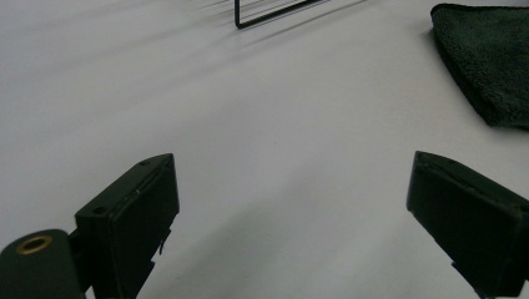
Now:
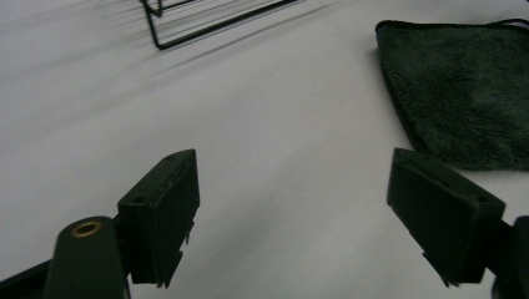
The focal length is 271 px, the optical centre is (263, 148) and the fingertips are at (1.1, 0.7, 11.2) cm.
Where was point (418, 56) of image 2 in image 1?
[476, 34]
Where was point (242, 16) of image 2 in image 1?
[307, 2]
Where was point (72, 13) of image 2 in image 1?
out of view
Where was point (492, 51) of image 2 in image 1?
out of view
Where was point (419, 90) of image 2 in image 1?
[483, 61]
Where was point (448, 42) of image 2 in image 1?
[503, 22]
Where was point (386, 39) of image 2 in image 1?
[443, 19]
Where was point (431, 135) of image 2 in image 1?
[500, 97]
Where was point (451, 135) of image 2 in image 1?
[517, 97]
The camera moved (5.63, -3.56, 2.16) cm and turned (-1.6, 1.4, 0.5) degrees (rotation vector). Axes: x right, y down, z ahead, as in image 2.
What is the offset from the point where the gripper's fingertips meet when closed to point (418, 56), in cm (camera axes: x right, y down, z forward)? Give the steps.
Same point in image 1: (476, 34)
Lens distortion: small
Corrected for the turn = (476, 34) rotated by (1.6, -1.4, -0.5) degrees = (467, 25)
Shift in x = 467 - 418 = 49 px
Pixels from centre = 467 - 263 = 204 px
Depth = (focal length × move right - pixels from centre × move ahead) / shift = (271 × 5.63 - 204 × 2.16) / 49 = (1525.73 - 440.64) / 49 = 1085.09 / 49 = 22.1 cm
Right of the camera ≈ 12.7 cm
Down from the camera ≈ -7.7 cm
From the fingertips = (right, down, depth) - fingertips = (12.7, -7.7, 22.1) - (1.1, 0.7, 11.2) = (11.6, -8.4, 10.9) cm
If I closed now, would that point be between the fingertips? no
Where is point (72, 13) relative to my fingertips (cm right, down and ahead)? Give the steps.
Same point in image 1: out of view, so can't triangulate
Estimated depth ≈ 23.9 cm
Right of the camera ≈ -17.0 cm
Down from the camera ≈ -12.2 cm
From the fingertips = (right, down, depth) - fingertips = (-17.0, -12.2, 23.9) - (1.1, 0.7, 11.2) = (-18.1, -12.9, 12.7) cm
If I closed now, would that point be between the fingertips? no
